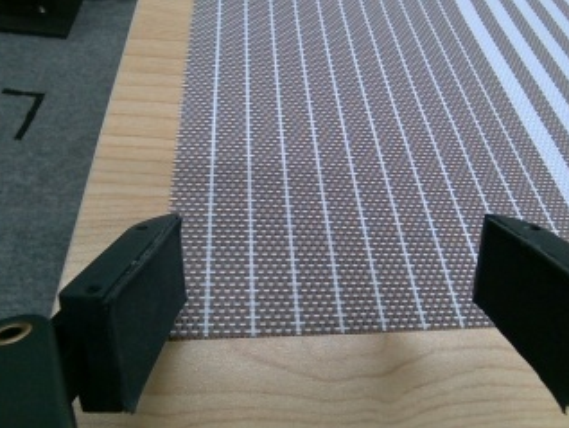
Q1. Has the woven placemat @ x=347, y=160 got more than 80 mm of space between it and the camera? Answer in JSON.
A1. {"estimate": true}

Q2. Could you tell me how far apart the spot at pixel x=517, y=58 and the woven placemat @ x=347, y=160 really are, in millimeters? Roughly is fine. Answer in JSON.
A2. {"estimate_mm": 135}

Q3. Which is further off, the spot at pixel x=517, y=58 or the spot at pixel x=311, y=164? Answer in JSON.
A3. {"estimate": "spot at pixel x=517, y=58"}

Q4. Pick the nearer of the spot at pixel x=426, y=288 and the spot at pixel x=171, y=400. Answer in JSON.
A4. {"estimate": "spot at pixel x=171, y=400"}

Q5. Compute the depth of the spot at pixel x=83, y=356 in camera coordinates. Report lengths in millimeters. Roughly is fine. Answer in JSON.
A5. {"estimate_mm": 65}

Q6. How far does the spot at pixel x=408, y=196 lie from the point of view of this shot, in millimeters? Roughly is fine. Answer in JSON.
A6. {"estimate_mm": 143}

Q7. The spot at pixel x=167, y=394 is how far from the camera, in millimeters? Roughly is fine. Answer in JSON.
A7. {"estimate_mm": 98}

